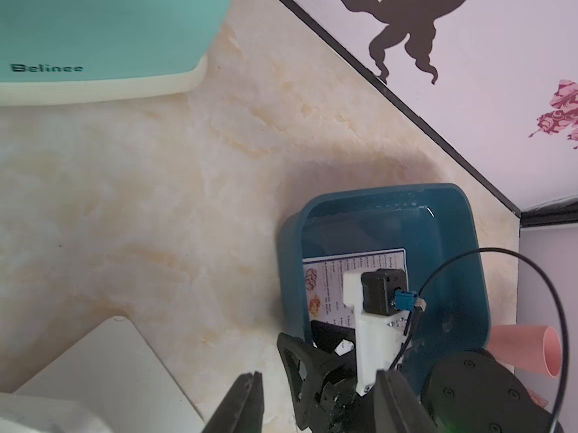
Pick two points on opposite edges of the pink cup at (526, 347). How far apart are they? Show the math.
Physical span ≈ 7.5 cm
Endpoints: (521, 368), (532, 325)
Span in the image = √((532 − 521)² + (368 − 325)²) = 44 px
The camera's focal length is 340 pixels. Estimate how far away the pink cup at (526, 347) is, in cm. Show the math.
Distance from the camera = focal length × physical span ÷ span in the image = 340 × 7.5 ÷ 44 = 58.0 cm
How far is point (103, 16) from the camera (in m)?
0.213
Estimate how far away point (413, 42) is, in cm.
53.1
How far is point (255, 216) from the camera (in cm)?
39.6
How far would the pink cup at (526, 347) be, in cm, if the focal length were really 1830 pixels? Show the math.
Distance from the camera = focal length × physical span ÷ span in the image = 1830 × 7.5 ÷ 44 = 311.9 cm
